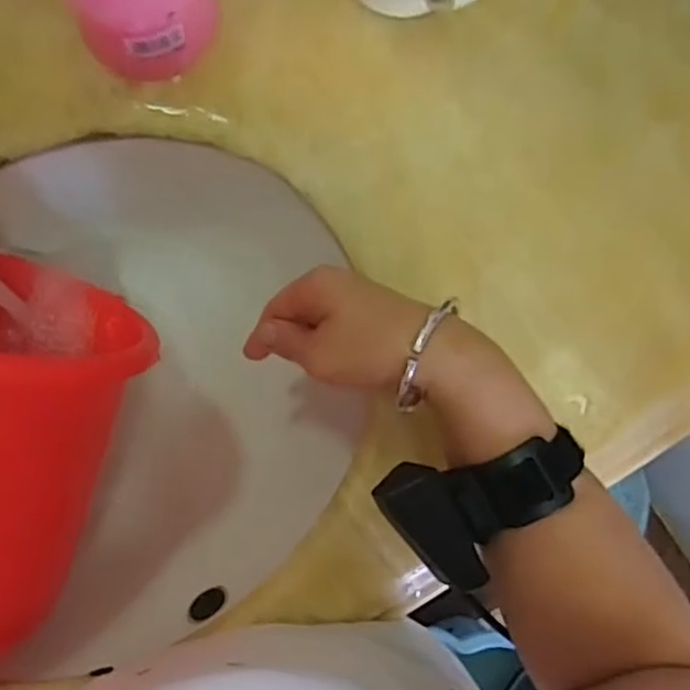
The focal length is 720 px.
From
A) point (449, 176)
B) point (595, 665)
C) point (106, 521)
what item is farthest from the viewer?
point (106, 521)

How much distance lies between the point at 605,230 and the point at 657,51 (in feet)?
0.376

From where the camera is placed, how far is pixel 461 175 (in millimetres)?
467

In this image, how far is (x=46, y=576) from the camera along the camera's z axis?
41.6 cm

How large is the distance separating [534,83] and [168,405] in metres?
0.349

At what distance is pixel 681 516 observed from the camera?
1233 millimetres

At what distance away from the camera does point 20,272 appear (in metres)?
0.492

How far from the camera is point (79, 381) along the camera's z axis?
1.301 feet

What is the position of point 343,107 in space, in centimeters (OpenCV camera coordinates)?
(-0.3, -14.3, 47.0)

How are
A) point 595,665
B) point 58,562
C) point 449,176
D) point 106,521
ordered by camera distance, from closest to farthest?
point 595,665 < point 58,562 < point 449,176 < point 106,521

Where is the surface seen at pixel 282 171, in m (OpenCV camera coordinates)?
(-0.041, -0.107, 0.476)

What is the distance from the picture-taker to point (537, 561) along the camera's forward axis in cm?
35.5

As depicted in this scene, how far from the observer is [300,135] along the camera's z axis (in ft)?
1.549

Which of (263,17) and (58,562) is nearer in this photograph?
(58,562)

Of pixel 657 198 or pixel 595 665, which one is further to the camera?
pixel 657 198

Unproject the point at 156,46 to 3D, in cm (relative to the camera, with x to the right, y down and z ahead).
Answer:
(-11.1, -17.1, 44.0)

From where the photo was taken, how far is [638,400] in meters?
0.476

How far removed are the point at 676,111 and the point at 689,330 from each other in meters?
0.137

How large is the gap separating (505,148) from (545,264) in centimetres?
7.5

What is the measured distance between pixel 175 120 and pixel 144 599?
1.065ft

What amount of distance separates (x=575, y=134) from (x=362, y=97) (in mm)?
133

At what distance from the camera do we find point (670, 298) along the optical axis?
483 millimetres

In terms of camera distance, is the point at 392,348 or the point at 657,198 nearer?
the point at 392,348
